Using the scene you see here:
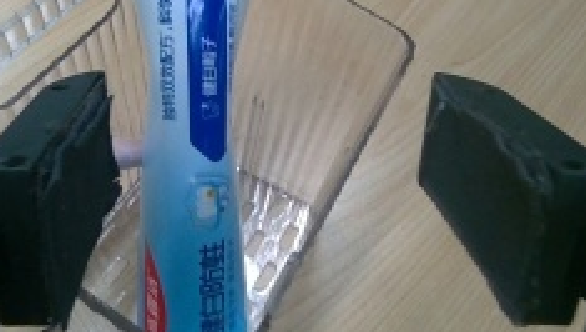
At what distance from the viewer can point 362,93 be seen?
173 mm

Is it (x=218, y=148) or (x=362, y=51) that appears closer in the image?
(x=218, y=148)

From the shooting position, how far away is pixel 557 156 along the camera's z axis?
0.08 metres

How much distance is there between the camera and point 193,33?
0.13 metres

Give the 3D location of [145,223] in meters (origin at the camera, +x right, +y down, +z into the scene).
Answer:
(-0.043, 0.016, 0.155)

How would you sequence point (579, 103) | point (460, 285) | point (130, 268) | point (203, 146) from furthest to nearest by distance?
point (579, 103) > point (460, 285) > point (130, 268) > point (203, 146)

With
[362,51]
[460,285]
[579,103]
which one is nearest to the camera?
[362,51]

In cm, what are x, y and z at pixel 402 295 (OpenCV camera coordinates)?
(4.3, 5.2, 22.9)

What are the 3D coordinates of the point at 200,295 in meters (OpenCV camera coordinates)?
(-0.027, 0.037, 0.156)

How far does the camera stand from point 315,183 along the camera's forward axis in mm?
226

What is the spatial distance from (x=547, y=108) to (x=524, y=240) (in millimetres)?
241

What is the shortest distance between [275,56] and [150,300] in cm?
9.0

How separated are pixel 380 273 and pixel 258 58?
10.4 cm

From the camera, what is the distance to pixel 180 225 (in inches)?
5.81

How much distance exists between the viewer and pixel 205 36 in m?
0.14

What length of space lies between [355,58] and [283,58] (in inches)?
1.11

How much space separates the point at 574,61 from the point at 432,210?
14.4cm

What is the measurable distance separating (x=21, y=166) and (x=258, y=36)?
12.5cm

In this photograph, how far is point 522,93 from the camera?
30.2 centimetres

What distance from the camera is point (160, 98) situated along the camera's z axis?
0.14 m

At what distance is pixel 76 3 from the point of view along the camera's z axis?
0.14 meters

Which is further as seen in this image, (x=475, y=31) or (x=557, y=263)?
(x=475, y=31)

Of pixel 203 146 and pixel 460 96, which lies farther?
pixel 203 146
